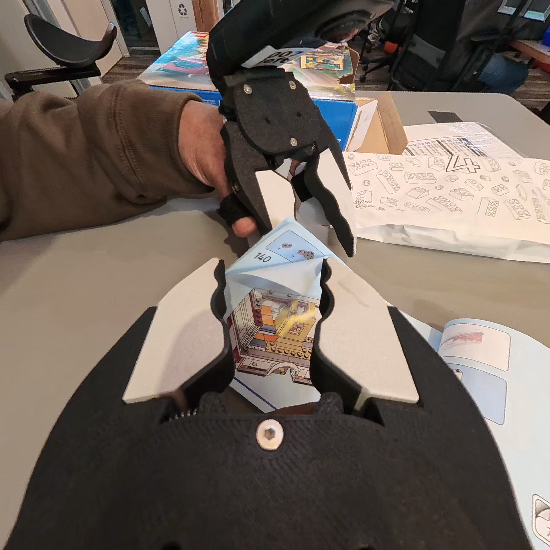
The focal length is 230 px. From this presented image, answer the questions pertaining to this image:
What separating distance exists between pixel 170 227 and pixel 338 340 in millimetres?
234

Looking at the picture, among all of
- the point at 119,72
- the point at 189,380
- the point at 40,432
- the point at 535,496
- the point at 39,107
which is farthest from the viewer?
the point at 119,72

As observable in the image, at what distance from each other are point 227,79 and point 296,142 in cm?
5.7

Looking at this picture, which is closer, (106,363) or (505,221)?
(106,363)

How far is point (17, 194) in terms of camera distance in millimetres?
206

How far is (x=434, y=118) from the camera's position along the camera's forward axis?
0.404 m

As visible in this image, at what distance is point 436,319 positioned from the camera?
0.657ft

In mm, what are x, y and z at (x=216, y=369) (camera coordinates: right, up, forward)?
(-18, -29, 70)

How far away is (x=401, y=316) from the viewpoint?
0.086 metres

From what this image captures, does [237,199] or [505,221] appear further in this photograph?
[505,221]

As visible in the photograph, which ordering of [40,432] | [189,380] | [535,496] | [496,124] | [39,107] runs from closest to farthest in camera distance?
[189,380] → [535,496] → [40,432] → [39,107] → [496,124]

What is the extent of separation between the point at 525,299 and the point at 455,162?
0.153 m

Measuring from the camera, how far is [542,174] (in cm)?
24.1

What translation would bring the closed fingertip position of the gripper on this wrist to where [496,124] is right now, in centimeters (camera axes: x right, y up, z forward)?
(38.1, 24.9, 25.0)

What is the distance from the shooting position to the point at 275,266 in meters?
0.140

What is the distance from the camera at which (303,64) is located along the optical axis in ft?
0.997

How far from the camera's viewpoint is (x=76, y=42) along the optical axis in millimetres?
359

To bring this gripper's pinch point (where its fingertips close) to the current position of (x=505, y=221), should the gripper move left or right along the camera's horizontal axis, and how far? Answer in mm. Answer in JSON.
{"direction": "right", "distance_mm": 213}

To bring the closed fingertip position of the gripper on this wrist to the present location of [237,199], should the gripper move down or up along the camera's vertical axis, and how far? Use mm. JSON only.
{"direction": "up", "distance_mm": 47}

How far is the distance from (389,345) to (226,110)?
0.165m

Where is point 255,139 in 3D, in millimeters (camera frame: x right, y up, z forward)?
(-13, 86, 148)

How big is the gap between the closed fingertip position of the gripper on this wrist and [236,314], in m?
0.047

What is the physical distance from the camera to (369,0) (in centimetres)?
9.1

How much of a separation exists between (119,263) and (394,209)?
275 mm

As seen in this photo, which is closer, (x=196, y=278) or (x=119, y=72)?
(x=196, y=278)

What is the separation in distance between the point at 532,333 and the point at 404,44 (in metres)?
2.520

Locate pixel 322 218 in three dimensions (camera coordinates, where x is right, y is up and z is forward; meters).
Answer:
(0.046, 0.054, 0.220)
